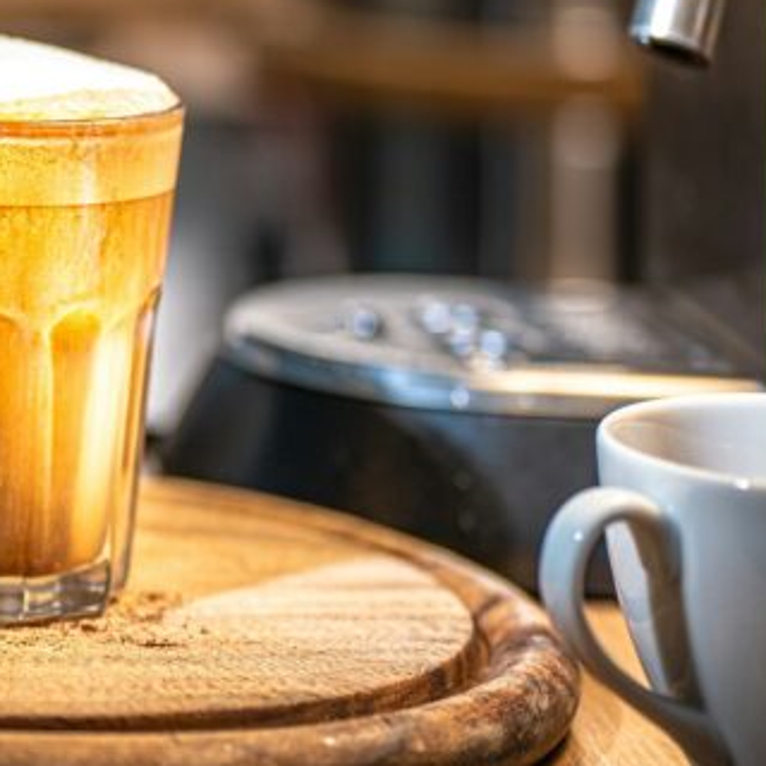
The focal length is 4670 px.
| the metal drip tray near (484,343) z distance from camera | 1.052 m |
